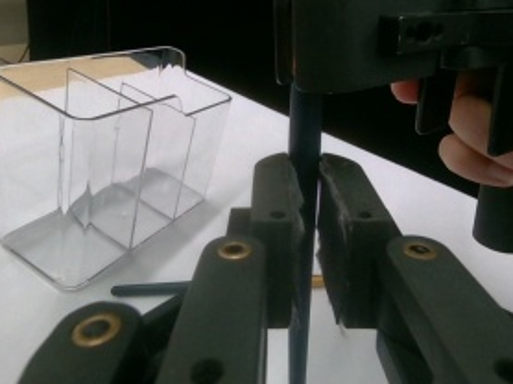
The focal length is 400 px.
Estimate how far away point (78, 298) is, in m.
0.21
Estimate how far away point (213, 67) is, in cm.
114.4
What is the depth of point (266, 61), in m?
1.04
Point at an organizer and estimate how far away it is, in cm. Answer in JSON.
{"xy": [109, 120], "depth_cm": 17.3}
